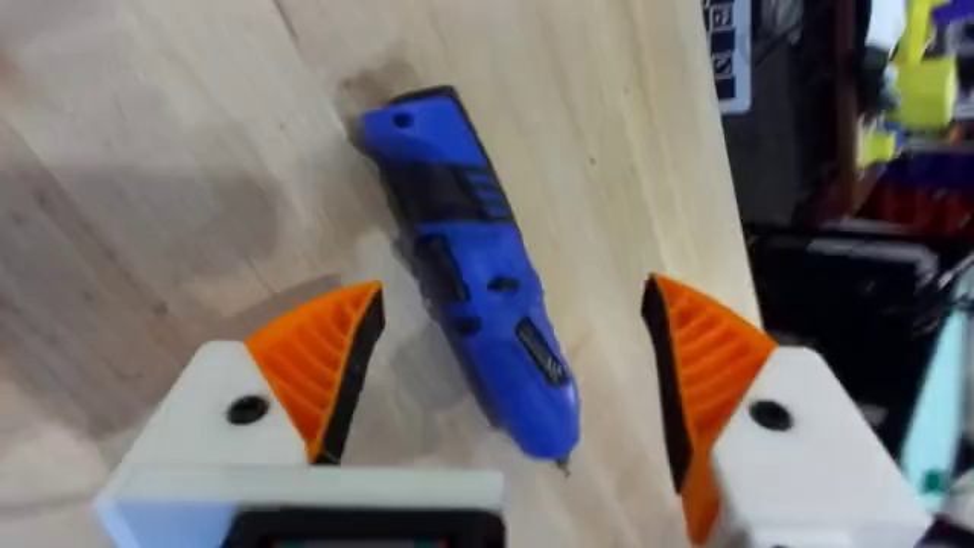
The real width of the screwdriver near <474, 267> is roughly 5 cm.
The screwdriver near <474, 267> appears at a camera distance of 24 cm.
